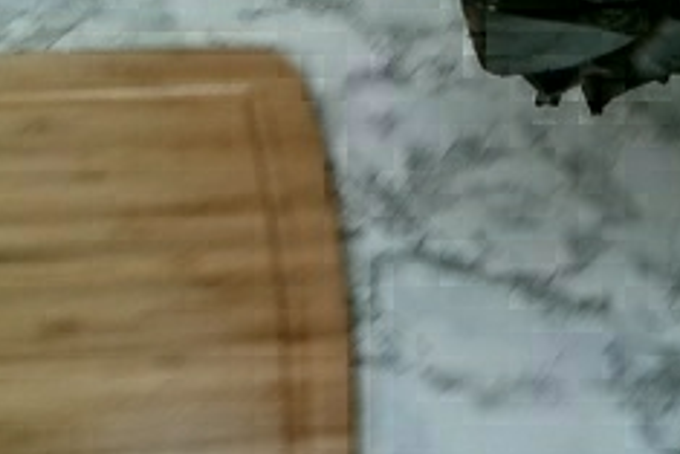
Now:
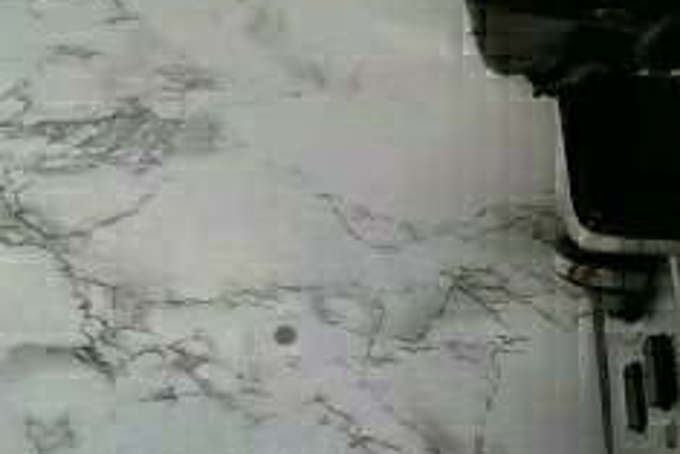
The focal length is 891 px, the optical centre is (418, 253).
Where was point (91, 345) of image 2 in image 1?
[388, 68]
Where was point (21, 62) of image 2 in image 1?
out of view
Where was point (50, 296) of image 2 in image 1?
[354, 42]
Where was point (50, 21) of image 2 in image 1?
out of view
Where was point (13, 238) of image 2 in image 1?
[318, 10]
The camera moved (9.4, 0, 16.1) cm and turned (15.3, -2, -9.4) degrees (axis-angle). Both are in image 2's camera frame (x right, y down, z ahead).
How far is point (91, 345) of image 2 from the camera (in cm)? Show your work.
Match in image 1: (388, 68)
Lens distortion: small
With the camera's turn undone = (388, 68) rotated by (-15.3, 2, 9.4) degrees = (430, 308)
Shift in x = 430 - 91 = 339 px
Pixels from centre = 430 - 418 = 12 px
Depth = (focal length * move right - pixels from centre * move ahead) / shift = (891 * 9.4 - 12 * 16.1) / 339 = (8375.4 - 193.2) / 339 = 8182.2 / 339 = 24.1 cm
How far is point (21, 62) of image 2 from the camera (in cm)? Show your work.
Match in image 1: out of view, so can't triangulate
Depth by eye: about 28.5 cm
